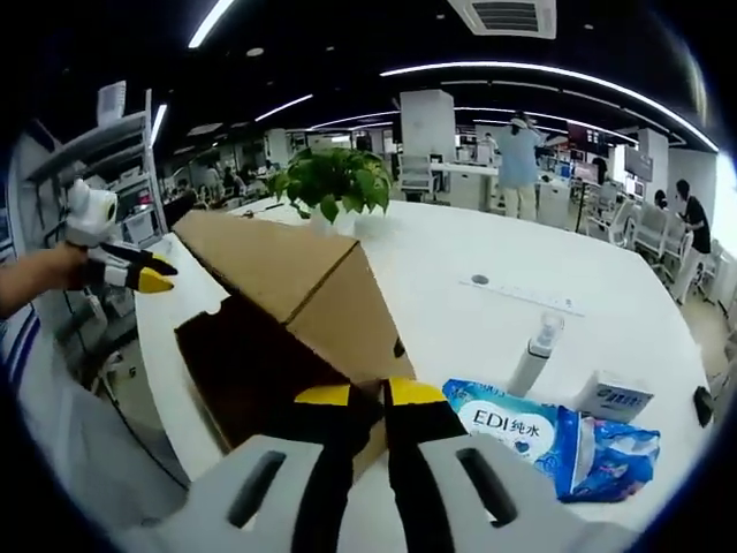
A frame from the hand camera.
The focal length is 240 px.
The picture puts the blue soft wipes pack at 518,429 at a depth of 16.7 centimeters.
The picture puts the white bottle at 533,351 at a depth of 20.2 centimeters.
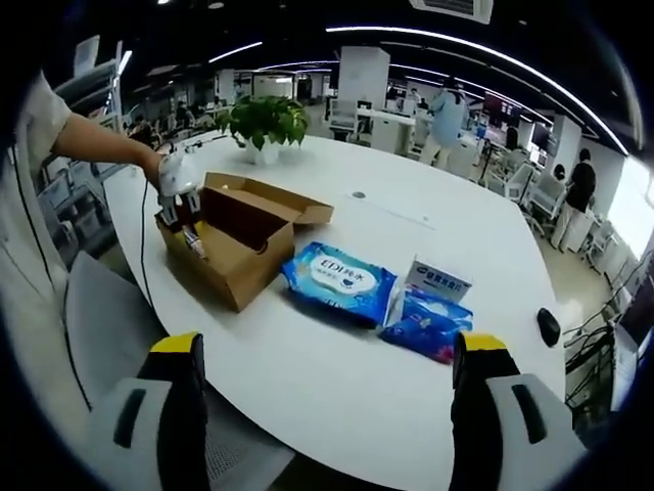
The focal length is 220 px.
The picture puts the white round table at 337,359 at a depth of 27.2 centimeters.
The picture puts the blue wipes pack at 340,281 at a depth of 32.6 centimeters.
